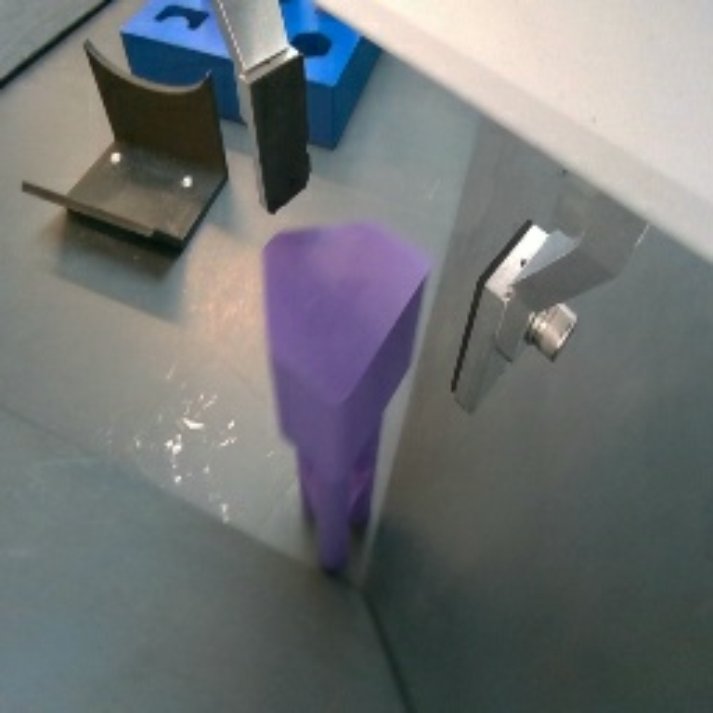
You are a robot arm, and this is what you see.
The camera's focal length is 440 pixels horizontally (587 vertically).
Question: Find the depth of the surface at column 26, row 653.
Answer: 0.148 metres

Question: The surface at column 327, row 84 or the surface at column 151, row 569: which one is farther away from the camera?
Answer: the surface at column 327, row 84

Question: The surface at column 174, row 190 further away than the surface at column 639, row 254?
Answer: yep

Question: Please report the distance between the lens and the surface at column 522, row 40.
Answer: 0.072 metres

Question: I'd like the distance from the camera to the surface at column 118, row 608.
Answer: 0.175 metres

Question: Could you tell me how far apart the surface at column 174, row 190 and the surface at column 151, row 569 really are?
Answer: 0.266 metres

